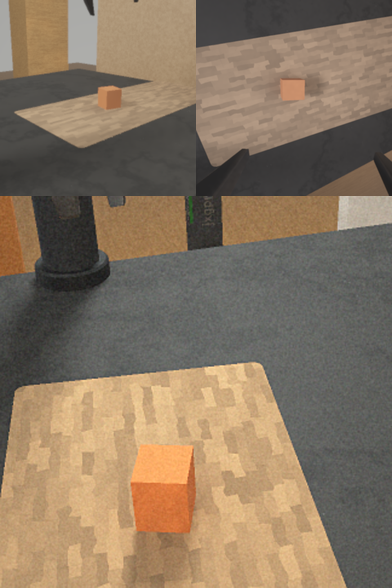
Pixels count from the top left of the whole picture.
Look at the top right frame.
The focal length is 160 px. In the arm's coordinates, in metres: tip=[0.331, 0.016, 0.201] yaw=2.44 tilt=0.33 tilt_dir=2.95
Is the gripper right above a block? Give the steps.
Block: at (292, 89)
Where the gripper would land: (283, 100)
Gap right in the image: about 0.012 m
Gap up in the image: about 0.031 m
Image right, in the arm's axes = (cos(yaw), sin(yaw)) = (cos(2.44), sin(2.44)) = (-0.764, 0.645)
Image up, in the arm's axes = (-sin(yaw), cos(yaw)) = (-0.645, -0.764)
Move = gap right * image right + gap up * image up = 0.012 * (-0.764, 0.645) + 0.031 * (-0.645, -0.764) = (-0.029, -0.016) m
New position = tip + move = (0.331, 0.016) + (-0.029, -0.016) = (0.302, 0.000) m
Distance to move = sqrt((-0.029)^2 + (-0.016)^2) = 0.033 m
Lined up (within 0.02 m)? 0.033 >= 0.02, so no
